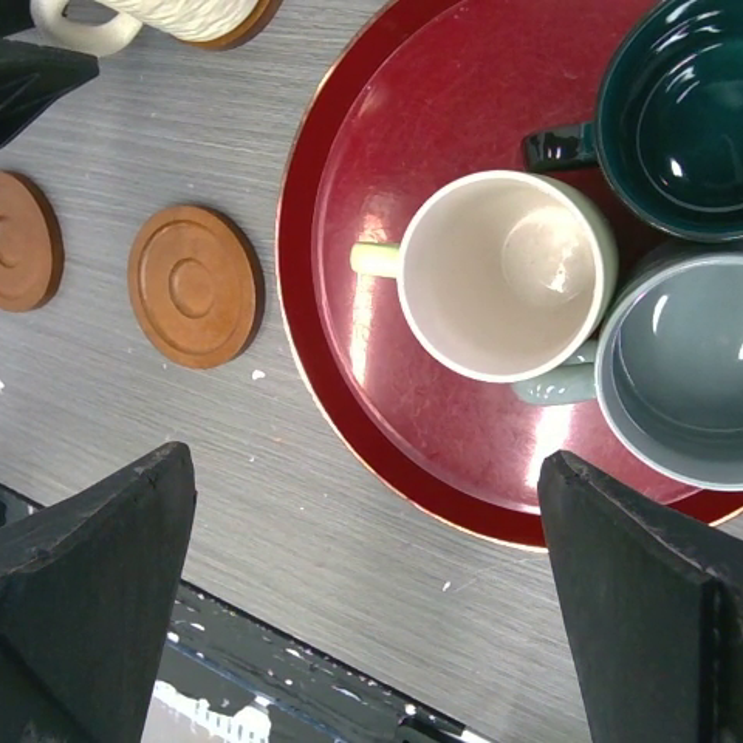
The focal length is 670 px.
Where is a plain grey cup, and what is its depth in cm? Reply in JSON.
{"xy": [722, 378], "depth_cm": 31.9}
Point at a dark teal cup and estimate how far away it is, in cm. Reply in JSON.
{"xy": [726, 138], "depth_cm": 29.5}
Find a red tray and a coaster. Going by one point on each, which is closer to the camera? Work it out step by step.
Red tray: pixel (466, 73), depth ≈ 34.5 cm
Coaster: pixel (192, 263), depth ≈ 44.7 cm
Depths: 34.5 < 44.7
Closer to the camera: red tray
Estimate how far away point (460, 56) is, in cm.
34.4
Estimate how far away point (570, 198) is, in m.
0.239
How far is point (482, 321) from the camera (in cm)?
29.3
